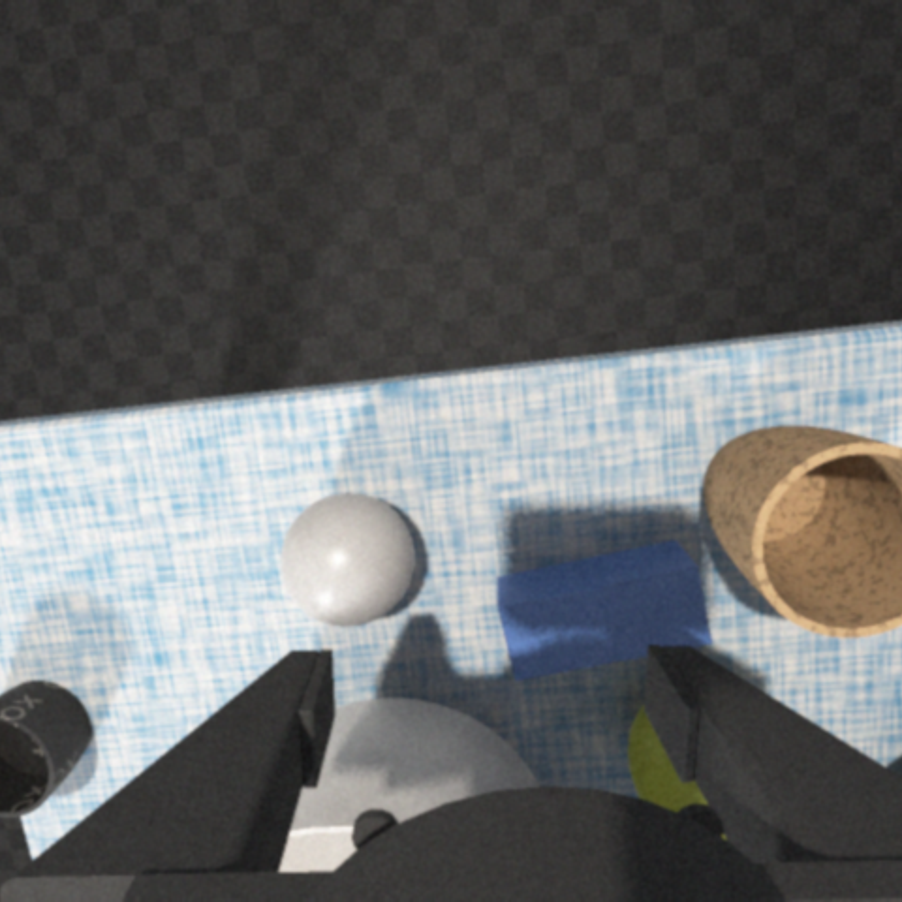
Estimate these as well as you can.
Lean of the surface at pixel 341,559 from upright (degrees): 69
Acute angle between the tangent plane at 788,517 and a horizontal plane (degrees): 0
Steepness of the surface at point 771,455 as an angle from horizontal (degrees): 88
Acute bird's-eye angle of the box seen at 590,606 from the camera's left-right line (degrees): 14
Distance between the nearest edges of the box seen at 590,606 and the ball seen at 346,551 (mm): 29
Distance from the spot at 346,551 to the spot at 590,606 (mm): 78
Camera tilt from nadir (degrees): 12
